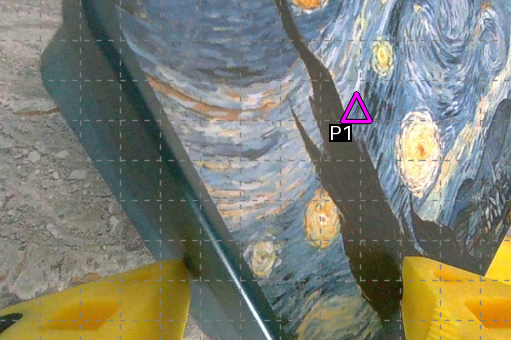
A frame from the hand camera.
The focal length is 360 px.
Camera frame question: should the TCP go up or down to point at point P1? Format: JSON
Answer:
{"result": "up"}
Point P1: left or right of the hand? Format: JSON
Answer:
{"result": "right"}
